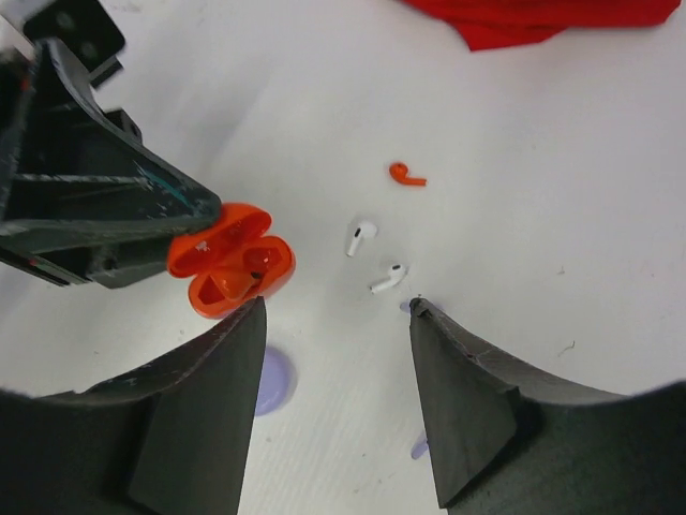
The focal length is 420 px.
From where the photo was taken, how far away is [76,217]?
165 millimetres

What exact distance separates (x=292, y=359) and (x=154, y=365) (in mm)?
235

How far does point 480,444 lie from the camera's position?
0.246 ft

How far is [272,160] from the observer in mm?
351

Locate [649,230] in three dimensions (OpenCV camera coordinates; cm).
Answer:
(24.6, -2.3, 33.3)

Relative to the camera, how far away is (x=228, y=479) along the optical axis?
0.324 ft

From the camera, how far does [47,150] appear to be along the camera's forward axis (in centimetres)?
17.4

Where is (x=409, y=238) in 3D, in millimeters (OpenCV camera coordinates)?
(54, -16, 335)

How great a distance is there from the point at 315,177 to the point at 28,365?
0.875 ft

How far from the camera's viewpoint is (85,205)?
0.549 feet

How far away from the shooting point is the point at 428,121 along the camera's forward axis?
1.170 feet

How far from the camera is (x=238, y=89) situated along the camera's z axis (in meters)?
0.37

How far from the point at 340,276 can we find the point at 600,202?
0.22m

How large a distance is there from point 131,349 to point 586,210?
1.237 feet

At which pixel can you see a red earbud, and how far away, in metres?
(403, 176), 0.341 metres

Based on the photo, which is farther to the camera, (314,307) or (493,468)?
(314,307)

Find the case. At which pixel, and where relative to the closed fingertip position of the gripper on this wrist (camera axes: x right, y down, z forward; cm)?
(230, 261), offset (-4.5, -1.6, 2.6)

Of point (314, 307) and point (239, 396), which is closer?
point (239, 396)

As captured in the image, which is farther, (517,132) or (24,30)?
(517,132)
